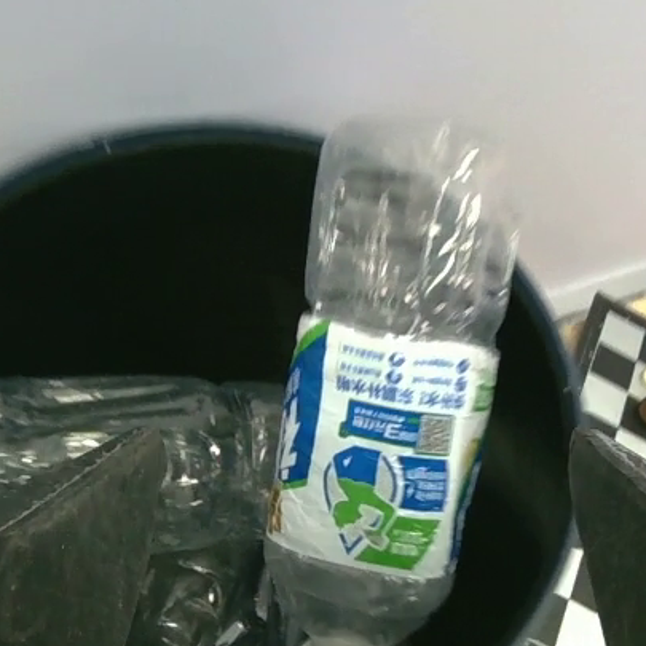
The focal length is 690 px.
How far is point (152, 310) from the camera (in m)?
0.310
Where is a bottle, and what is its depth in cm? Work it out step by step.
Pixel: (413, 236)
Opposite edges: (285, 402), (482, 432)
Size in pixels = √((482 − 285)² + (432 − 402)²) = 199 px
True size ≈ 6.1 cm
Distance from the camera = focal length × true size / size in pixels = 690 × 6.1 / 199 = 21.2 cm
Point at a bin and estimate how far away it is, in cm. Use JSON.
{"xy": [117, 262], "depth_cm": 27.7}
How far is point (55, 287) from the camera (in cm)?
25.9
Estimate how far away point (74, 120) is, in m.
0.255
